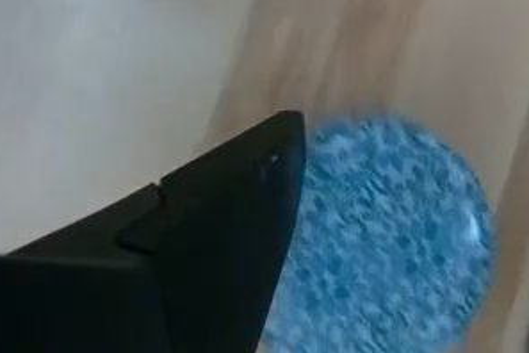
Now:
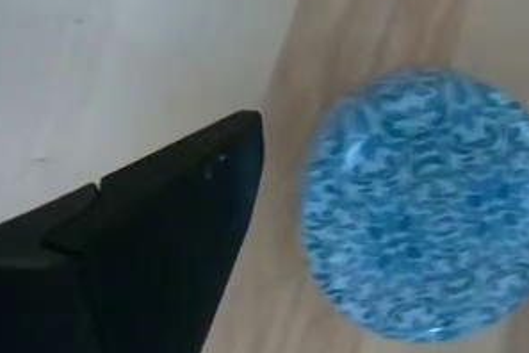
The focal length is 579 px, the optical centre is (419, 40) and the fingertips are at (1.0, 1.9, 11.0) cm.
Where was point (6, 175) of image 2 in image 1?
out of view
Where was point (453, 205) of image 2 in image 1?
[381, 247]
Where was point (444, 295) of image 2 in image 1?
[373, 336]
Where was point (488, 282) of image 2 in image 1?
[418, 323]
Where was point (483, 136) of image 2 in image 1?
[412, 177]
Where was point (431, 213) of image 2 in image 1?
[360, 254]
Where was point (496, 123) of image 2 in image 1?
[424, 164]
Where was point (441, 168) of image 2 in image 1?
[369, 210]
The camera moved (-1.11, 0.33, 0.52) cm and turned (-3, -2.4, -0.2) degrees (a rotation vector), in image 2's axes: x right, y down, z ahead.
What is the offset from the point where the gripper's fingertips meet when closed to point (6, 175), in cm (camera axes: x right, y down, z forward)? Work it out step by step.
Same point in image 1: out of view, so can't triangulate
Depth ≈ 15.2 cm
Right of the camera ≈ -11.0 cm
Down from the camera ≈ 3.6 cm
From the fingertips = (right, down, depth) − fingertips = (-11.0, 3.6, 15.2) − (1.0, 1.9, 11.0) = (-12.0, 1.7, 4.2) cm
Between the fingers? no
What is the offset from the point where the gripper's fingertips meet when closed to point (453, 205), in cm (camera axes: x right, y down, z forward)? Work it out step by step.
Same point in image 1: (381, 247)
Lens distortion: small
Without the rotation = (381, 247) rotated by (3, 2.4, 0.2) degrees = (405, 213)
Shift in x = 405 − 453 = -48 px
Pixels from centre = 405 − 419 = -14 px
Depth = (focal length × move right − pixels from centre × move ahead) ÷ shift = (579 × (-1.11) − (-14) × 0.52) ÷ (-48) = (-642.69 − (-7.28)) ÷ (-48) = -635.41 ÷ (-48) = 13.2 cm
Right of the camera = (x − centre x) × depth ÷ focal length = (453 − 419) × 13.2 ÷ 579 = 0.8 cm
Down from the camera = (y − centre y) × depth ÷ focal length = (205 − 40) × 13.2 ÷ 579 = 3.8 cm
From the fingertips = (right, down, depth) − fingertips = (0.8, 3.8, 13.2) − (1.0, 1.9, 11.0) = (-0.2, 1.9, 2.2) cm
Between the fingers? no
